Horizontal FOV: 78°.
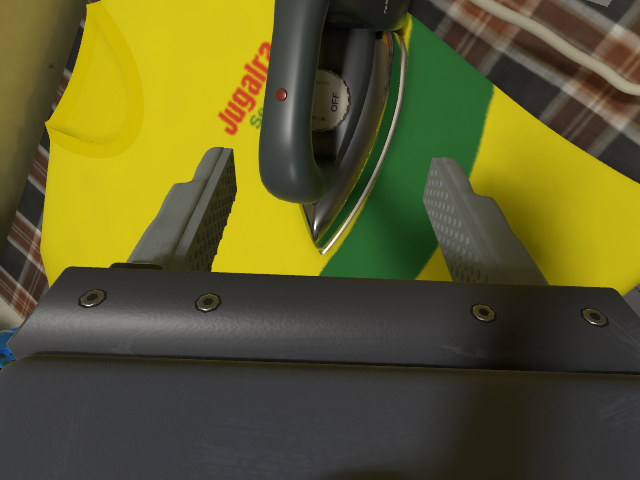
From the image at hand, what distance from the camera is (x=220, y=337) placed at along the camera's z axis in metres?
0.066

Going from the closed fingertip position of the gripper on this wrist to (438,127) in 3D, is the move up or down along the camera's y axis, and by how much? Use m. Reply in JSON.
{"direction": "up", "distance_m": 0.068}

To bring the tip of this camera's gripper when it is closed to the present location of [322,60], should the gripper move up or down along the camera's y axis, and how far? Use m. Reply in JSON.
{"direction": "up", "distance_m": 0.113}

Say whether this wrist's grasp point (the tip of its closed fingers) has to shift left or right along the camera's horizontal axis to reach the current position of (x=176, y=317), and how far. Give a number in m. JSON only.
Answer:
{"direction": "left", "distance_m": 0.030}

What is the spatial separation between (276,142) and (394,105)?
0.128 meters

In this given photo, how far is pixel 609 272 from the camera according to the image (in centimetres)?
31.2

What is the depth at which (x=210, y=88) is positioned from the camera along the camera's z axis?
401mm

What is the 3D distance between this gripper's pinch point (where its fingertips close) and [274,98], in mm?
111

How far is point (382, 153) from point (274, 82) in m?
0.135

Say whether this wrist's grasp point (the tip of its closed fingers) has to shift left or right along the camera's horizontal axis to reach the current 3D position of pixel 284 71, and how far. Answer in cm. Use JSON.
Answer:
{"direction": "left", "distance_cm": 2.6}

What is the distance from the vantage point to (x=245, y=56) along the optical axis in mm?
381

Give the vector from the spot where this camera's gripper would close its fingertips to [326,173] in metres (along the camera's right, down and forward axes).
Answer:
(0.000, -0.024, 0.139)

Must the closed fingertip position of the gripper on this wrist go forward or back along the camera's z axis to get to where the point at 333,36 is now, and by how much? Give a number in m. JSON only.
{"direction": "forward", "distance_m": 0.140}

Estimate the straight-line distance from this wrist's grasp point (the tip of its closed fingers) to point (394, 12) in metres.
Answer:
0.197

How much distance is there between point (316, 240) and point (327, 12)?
18.0 centimetres

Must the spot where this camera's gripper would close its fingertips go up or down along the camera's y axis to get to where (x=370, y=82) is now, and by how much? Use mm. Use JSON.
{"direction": "up", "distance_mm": 96}

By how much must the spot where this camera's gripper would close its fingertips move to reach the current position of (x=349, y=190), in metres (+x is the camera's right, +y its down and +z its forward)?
(0.021, -0.016, 0.178)

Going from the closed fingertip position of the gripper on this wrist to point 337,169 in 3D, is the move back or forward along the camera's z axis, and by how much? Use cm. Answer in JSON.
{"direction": "forward", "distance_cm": 16.8}

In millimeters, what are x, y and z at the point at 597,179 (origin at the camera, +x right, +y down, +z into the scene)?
(212, -46, 303)

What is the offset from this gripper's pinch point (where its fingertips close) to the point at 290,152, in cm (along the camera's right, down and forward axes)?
(-2.4, -2.9, 9.2)
